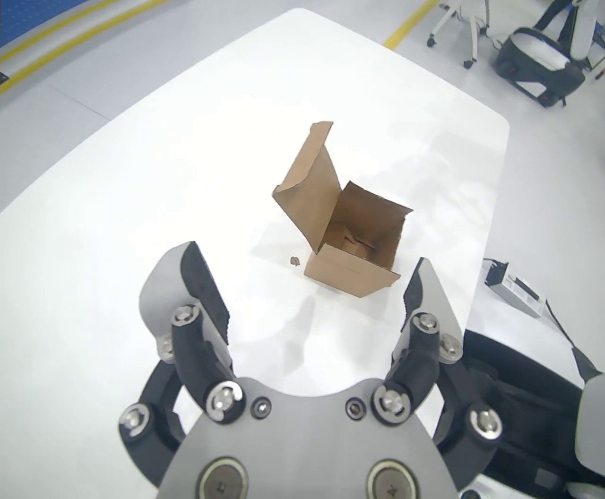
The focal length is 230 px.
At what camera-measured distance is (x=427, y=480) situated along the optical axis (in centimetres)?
4.5

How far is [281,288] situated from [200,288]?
17.8 cm

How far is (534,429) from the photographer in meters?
0.515

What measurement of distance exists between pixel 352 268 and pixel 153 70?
1.695 metres

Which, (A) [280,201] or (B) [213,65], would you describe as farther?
(B) [213,65]

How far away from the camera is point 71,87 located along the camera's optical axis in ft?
3.517

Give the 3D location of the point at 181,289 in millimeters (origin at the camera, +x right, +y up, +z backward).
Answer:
(-53, -17, -92)

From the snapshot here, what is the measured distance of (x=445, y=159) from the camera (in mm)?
406

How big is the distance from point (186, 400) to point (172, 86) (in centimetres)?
46.3

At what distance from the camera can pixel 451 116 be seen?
1.497 feet

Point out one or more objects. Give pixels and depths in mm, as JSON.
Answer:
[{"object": "glossy white worktop", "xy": [142, 165], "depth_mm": 300}, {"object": "brown cardboard carton", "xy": [313, 199], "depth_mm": 195}]

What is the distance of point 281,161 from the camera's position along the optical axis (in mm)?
347

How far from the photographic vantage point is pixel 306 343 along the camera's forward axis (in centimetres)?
25.5

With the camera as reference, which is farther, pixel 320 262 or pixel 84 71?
pixel 84 71

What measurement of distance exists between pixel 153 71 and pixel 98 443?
170.0 cm

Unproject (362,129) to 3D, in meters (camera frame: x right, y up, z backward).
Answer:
(0.095, 0.214, -0.400)

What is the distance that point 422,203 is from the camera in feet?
1.185

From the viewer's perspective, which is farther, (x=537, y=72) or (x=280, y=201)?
(x=537, y=72)
